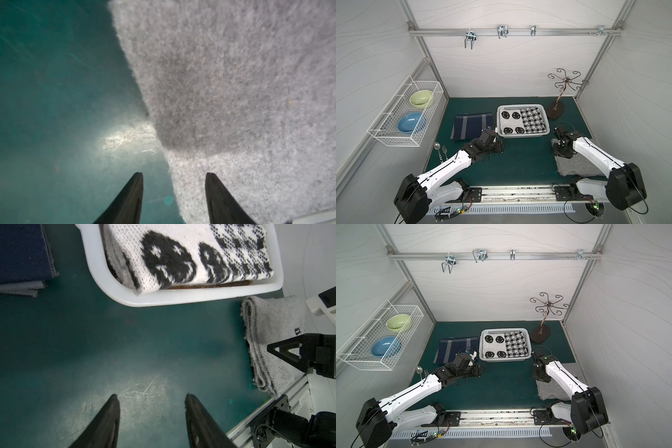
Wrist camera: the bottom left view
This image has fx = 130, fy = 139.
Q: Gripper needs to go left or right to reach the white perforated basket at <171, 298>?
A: right
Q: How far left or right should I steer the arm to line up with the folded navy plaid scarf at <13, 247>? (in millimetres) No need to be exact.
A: left: 153 mm
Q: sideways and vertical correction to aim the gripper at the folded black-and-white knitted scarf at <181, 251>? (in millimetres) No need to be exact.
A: right: 32 mm; up: 93 mm
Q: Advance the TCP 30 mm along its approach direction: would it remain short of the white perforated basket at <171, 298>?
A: yes
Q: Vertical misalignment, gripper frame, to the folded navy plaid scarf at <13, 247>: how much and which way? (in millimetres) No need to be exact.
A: up: 98 mm
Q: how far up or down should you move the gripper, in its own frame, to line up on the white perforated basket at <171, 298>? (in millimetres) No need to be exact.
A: up: 53 mm
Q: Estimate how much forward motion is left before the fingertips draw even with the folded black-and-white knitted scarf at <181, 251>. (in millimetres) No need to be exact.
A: 114 mm
